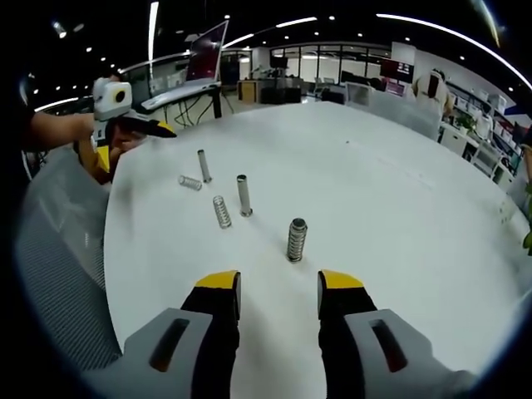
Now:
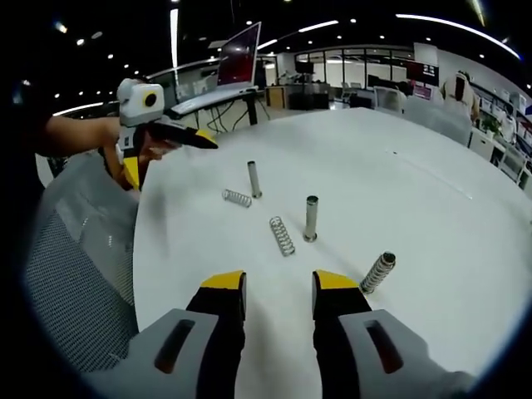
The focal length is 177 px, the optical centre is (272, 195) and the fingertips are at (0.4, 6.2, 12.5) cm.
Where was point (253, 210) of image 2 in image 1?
[202, 193]
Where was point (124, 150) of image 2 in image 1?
[97, 141]
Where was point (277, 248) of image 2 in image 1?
[217, 223]
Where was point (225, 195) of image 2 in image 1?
[181, 181]
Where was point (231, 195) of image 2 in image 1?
[186, 181]
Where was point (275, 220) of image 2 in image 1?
[217, 199]
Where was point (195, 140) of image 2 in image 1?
[158, 130]
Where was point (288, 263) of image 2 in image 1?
[226, 234]
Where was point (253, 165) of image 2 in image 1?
[203, 153]
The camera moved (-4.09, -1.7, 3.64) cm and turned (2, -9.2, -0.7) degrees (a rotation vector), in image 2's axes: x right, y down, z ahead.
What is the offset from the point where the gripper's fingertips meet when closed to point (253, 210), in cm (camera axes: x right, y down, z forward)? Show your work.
Same point in image 1: (202, 193)
Lens distortion: too large to triangulate
Depth ≈ 25.2 cm
Right of the camera = (x - centre x) · depth / focal length = (253 - 272) · 25.2 / 177 = -2.7 cm
Down from the camera = (y - centre y) · depth / focal length = (210 - 195) · 25.2 / 177 = 2.1 cm
Offset = (right, down, depth) - fingertips = (-2.7, 2.1, 25.2) - (0.4, 6.2, 12.5) = (-3.1, -4.1, 12.7) cm
Between the fingers? no
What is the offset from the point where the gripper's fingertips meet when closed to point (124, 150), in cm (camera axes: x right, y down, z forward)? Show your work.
Same point in image 1: (97, 141)
Lens distortion: too large to triangulate
Depth ≈ 16.7 cm
Right of the camera ≈ -19.8 cm
Down from the camera ≈ -6.0 cm
Offset = (right, down, depth) - fingertips = (-19.8, -6.0, 16.7) - (0.4, 6.2, 12.5) = (-20.2, -12.2, 4.2) cm
Between the fingers? no
